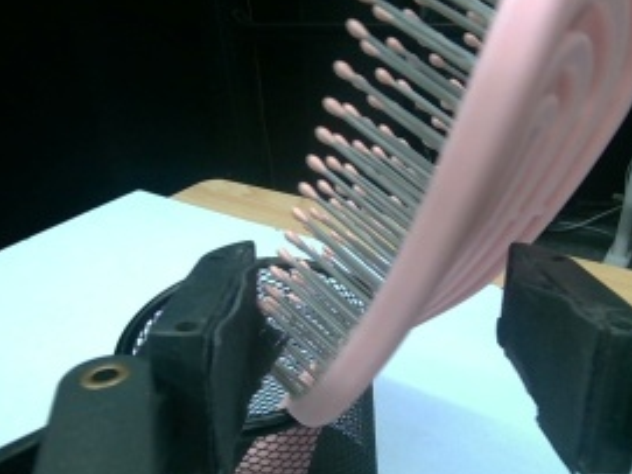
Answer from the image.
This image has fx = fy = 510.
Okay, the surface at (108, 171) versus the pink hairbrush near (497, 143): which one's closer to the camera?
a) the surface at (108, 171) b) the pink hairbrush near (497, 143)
b
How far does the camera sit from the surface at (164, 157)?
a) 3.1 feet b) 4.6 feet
b
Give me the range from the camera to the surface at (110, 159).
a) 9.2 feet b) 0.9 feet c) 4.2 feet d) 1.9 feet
c
